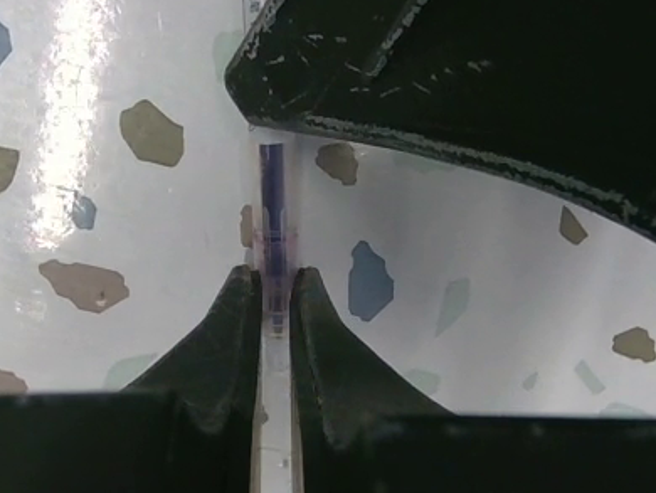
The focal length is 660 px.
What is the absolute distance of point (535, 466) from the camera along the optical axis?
34 mm

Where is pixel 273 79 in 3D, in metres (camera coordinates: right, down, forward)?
(-0.010, -0.031, 0.119)

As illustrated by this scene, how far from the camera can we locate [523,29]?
0.270ft

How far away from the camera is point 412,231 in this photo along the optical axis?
0.513 ft

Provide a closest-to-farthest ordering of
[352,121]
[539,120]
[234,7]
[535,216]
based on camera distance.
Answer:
[539,120]
[352,121]
[234,7]
[535,216]

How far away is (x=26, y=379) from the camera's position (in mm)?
159

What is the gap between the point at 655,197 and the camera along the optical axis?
2.77 inches

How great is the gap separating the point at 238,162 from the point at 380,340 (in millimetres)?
56

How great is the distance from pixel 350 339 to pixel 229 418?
3.8 cm

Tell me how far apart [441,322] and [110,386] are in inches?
3.26

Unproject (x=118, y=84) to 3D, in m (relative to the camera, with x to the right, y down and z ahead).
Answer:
(-0.046, -0.035, 0.140)

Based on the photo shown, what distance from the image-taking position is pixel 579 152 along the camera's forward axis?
7.8cm

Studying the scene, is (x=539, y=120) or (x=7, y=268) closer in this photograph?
(x=539, y=120)

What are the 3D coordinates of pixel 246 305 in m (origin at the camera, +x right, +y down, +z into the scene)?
(-0.015, 0.010, 0.118)

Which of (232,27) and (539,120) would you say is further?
(232,27)

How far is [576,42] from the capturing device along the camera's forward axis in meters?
0.077

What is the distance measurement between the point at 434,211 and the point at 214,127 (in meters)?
0.054

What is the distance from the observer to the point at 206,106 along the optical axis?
14.3cm

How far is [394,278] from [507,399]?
4.5cm

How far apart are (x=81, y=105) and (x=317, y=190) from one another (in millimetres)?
56

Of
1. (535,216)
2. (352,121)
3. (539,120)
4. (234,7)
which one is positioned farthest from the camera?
(535,216)

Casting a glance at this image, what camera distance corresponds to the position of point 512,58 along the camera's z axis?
0.277 feet

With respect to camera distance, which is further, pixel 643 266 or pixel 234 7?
pixel 643 266
